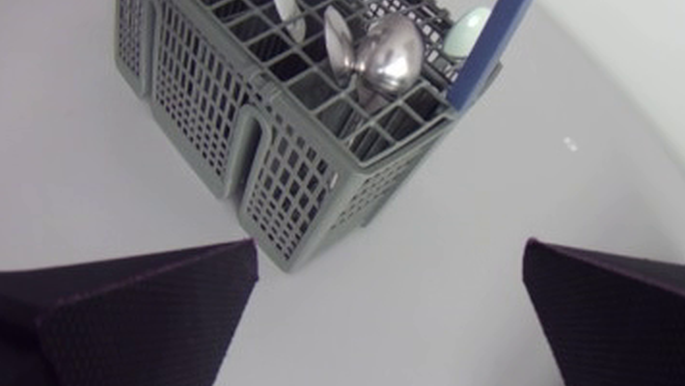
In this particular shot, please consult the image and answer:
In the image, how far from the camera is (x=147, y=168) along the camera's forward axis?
26.5 centimetres

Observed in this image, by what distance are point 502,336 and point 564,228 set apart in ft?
0.472

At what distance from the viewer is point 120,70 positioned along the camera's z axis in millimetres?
292

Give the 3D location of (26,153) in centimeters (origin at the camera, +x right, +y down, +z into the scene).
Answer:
(-21.0, -1.8, 23.4)

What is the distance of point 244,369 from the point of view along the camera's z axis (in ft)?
0.732

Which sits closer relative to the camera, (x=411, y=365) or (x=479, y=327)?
(x=411, y=365)

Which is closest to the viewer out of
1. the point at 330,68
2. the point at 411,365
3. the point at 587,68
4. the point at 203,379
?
the point at 203,379

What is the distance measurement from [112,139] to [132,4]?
0.089 metres

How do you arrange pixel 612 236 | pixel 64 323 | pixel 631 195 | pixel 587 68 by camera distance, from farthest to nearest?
pixel 587 68
pixel 631 195
pixel 612 236
pixel 64 323

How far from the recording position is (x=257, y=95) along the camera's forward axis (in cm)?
19.1

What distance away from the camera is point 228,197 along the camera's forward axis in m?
0.273

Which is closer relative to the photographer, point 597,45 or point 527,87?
point 527,87

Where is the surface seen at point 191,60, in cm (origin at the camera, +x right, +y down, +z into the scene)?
(-8.1, -6.7, 21.4)

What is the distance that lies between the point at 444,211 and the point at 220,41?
0.218m

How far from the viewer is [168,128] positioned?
275 mm

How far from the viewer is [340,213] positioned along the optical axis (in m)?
0.207

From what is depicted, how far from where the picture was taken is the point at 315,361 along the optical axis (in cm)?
24.0

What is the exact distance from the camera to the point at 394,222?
12.30 inches

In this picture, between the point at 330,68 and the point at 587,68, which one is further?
the point at 587,68

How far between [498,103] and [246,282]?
0.411 m

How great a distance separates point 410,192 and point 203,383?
10.47 inches

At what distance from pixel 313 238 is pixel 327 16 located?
10.8cm

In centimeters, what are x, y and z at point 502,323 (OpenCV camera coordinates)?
(11.3, 9.8, 29.5)
